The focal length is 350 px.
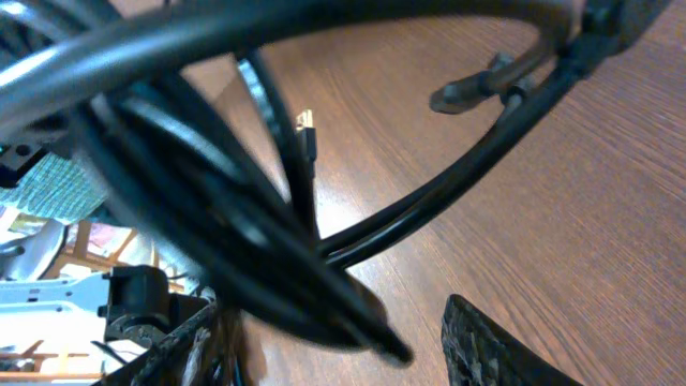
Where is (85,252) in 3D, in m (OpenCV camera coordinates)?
(-1.232, 0.295, 1.667)

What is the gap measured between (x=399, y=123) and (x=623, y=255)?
0.940ft

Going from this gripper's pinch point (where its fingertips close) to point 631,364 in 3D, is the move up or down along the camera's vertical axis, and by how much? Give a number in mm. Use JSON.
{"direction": "down", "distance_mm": 91}

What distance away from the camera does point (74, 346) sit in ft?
1.236

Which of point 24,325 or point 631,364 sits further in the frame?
point 24,325

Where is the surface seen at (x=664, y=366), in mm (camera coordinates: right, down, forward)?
(225, 122, 241)

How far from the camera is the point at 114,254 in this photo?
6.081 ft

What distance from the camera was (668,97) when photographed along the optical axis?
0.303 metres

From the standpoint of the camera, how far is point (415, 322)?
0.356 meters

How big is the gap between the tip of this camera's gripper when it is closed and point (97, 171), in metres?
0.067

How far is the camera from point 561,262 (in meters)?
0.301

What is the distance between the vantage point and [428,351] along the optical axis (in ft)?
1.108

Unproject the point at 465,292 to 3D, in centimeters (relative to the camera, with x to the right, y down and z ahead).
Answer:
(12.2, 9.8, 33.9)

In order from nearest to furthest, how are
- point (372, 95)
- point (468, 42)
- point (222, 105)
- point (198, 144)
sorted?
point (198, 144) < point (468, 42) < point (372, 95) < point (222, 105)

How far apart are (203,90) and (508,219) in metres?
0.779

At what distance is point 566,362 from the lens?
0.272 meters

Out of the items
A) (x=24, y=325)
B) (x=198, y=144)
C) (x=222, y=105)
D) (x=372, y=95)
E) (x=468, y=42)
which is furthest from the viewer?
(x=222, y=105)

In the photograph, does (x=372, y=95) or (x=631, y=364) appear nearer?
(x=631, y=364)

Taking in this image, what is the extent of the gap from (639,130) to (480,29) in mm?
235

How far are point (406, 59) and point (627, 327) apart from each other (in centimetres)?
41.3

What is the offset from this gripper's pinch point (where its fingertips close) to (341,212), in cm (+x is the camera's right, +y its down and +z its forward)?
(0.2, -0.6, 38.1)

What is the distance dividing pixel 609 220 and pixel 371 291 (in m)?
0.238

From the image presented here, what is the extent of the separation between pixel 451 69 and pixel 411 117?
3.24 inches

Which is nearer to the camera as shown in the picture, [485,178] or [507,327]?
[507,327]

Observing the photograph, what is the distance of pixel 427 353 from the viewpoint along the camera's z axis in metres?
0.337

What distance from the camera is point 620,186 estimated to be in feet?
0.978

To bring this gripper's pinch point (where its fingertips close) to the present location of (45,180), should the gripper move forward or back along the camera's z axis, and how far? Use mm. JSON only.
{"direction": "forward", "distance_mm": 92}
